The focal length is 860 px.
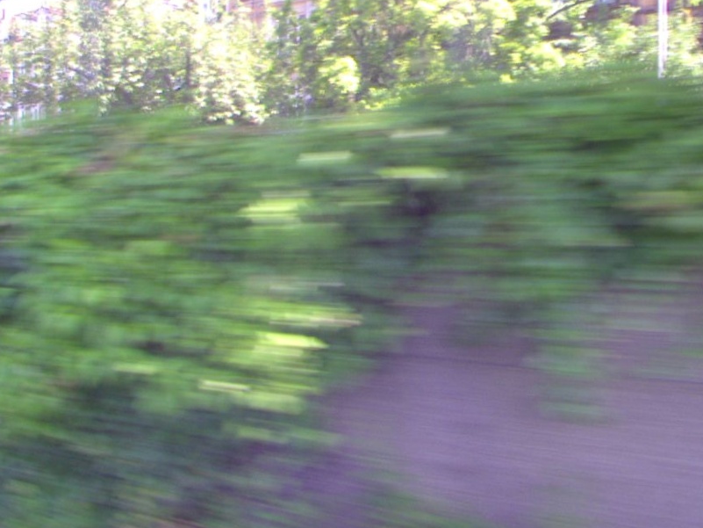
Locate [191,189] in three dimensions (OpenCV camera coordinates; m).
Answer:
(-0.60, -0.27, 3.21)

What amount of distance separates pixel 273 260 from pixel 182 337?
0.41 m

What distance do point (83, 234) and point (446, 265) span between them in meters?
1.38

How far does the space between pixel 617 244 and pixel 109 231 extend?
1.78 metres

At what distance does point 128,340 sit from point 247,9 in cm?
149

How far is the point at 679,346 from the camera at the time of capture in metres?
2.69

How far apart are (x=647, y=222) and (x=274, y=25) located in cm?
180

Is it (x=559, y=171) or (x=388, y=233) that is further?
(x=388, y=233)

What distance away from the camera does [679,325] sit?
2700mm

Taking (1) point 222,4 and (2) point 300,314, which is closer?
(2) point 300,314

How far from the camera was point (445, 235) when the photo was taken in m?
3.05

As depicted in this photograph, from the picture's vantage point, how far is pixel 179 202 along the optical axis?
3.16 metres

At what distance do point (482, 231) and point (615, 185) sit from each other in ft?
1.41

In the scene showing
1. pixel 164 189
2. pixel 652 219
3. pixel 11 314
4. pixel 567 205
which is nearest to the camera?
pixel 567 205

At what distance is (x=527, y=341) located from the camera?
291 cm

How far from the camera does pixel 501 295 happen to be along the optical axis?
2.63 m

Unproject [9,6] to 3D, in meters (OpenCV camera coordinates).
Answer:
(-1.82, -1.32, 4.52)

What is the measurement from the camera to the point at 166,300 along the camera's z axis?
3065 mm

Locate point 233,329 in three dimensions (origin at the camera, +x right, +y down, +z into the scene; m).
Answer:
(-0.43, 0.23, 3.15)

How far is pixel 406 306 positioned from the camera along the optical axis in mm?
3053

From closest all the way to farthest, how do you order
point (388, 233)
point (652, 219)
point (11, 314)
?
point (652, 219) < point (388, 233) < point (11, 314)

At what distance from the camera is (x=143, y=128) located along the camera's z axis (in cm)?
392

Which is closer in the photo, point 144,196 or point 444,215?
point 444,215
